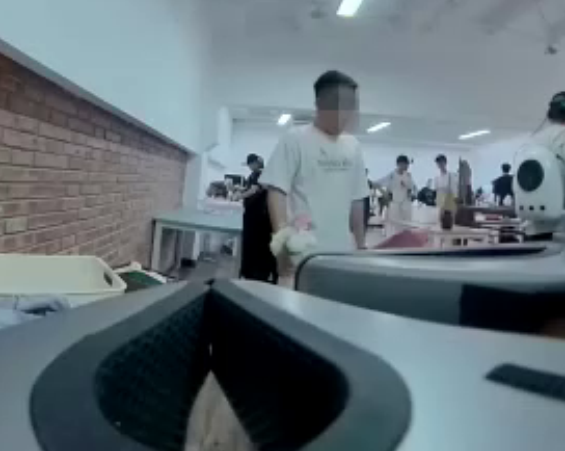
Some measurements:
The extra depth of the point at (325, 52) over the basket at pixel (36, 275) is 9.1 ft.
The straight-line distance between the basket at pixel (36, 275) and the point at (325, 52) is 12.3 ft.
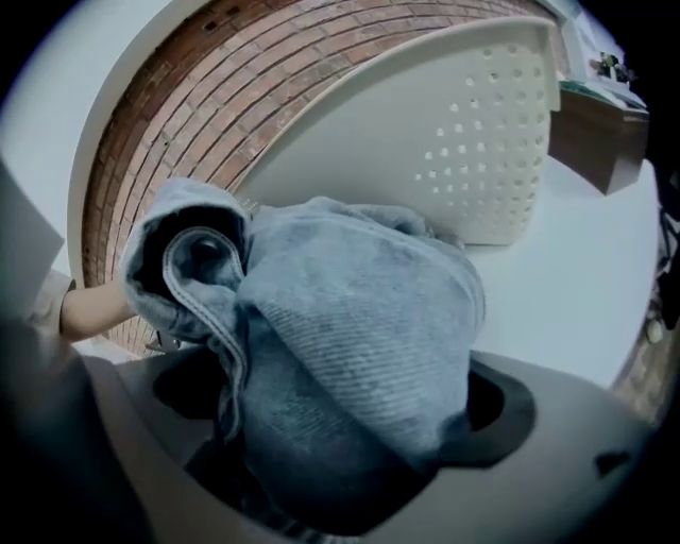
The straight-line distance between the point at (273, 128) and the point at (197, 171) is 0.9 ft.
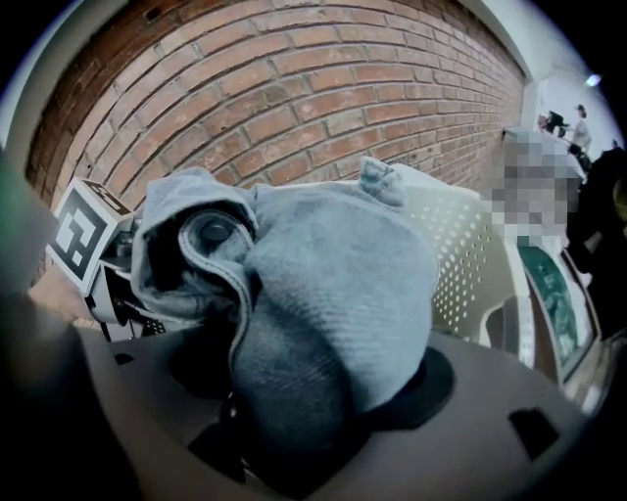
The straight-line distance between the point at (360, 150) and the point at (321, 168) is 0.4 ft.
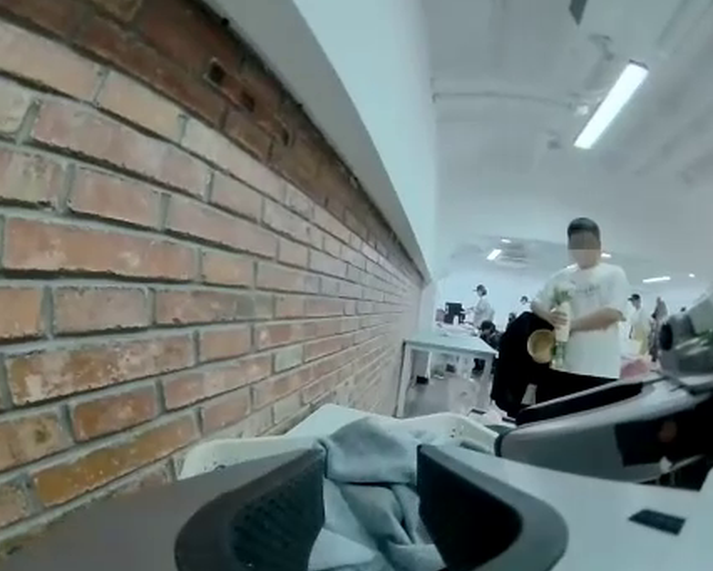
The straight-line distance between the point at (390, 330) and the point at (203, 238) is 4.5 ft.
